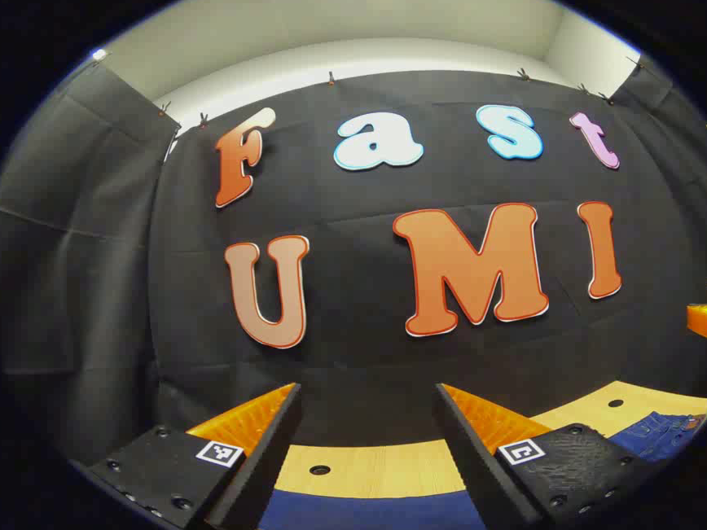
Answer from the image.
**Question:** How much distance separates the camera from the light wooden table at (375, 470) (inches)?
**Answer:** roughly 19.9 in

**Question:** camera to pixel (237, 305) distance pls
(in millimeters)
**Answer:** roughly 692 mm

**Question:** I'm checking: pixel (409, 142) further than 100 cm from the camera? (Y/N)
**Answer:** N

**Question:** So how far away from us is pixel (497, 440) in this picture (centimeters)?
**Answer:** roughly 6.6 cm

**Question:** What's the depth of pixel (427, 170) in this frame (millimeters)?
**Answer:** roughly 619 mm

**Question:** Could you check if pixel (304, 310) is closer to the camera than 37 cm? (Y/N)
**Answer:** N

